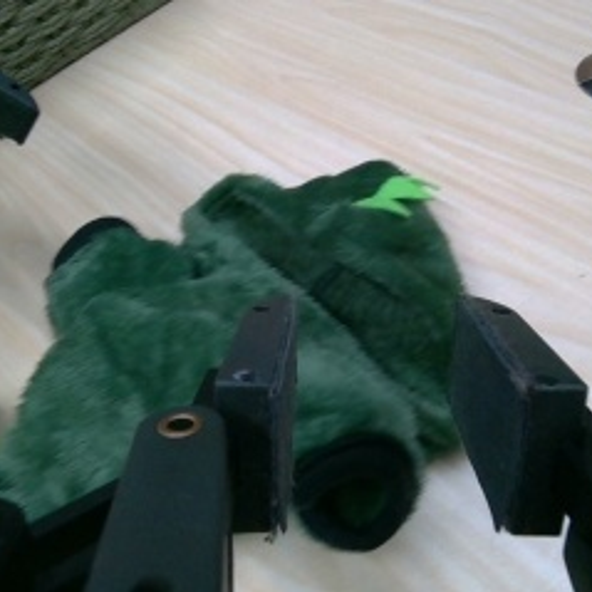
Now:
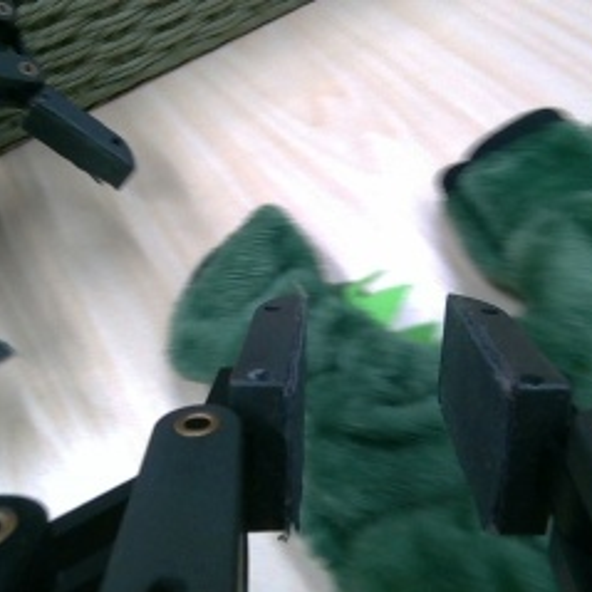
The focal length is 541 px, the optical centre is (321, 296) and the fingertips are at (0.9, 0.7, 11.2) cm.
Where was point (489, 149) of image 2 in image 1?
[59, 263]
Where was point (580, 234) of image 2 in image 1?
[92, 337]
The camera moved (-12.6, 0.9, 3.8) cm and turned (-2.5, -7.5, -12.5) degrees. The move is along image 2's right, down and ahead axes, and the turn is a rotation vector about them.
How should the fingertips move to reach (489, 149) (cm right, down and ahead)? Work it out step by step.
Match in image 1: (59, 263)
Lens distortion: small
Corrected for the turn = (59, 263) rotated by (2.5, 7.5, 12.5) degrees = (155, 196)
Shift in x = 155 − 489 = -334 px
Pixels from centre = 155 − 321 = -166 px
Depth = (focal length × move right − pixels from centre × move ahead) / shift = (541 × (-12.6) − (-166) × 3.8) / (-334) = (-6816.6 − (-630.8)) / (-334) = -6185.8 / (-334) = 18.5 cm
Right of the camera = (x − centre x) × depth / focal length = (489 − 321) × 18.5 / 541 = 5.7 cm
Down from the camera = (y − centre y) × depth / focal length = (149 − 296) × 18.5 / 541 = -5.0 cm
Offset = (right, down, depth) − fingertips = (5.7, -5.0, 18.5) − (0.9, 0.7, 11.2) = (4.8, -5.7, 7.3) cm
Between the fingers? no
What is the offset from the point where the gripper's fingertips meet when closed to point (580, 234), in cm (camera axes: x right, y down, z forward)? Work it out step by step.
Match in image 1: (92, 337)
Lens distortion: small
Corrected for the turn = (92, 337) rotated by (2.5, 7.5, 12.5) degrees = (170, 271)
Shift in x = 170 − 580 = -410 px
Pixels from centre = 170 − 321 = -151 px
Depth = (focal length × move right − pixels from centre × move ahead) / shift = (541 × (-12.6) − (-151) × 3.8) / (-410) = (-6816.6 − (-573.8)) / (-410) = -6242.8 / (-410) = 15.2 cm
Right of the camera = (x − centre x) × depth / focal length = (580 − 321) × 15.2 / 541 = 7.3 cm
Down from the camera = (y − centre y) × depth / focal length = (234 − 296) × 15.2 / 541 = -1.7 cm
Offset = (right, down, depth) − fingertips = (7.3, -1.7, 15.2) − (0.9, 0.7, 11.2) = (6.4, -2.4, 4.0) cm
Between the fingers? no
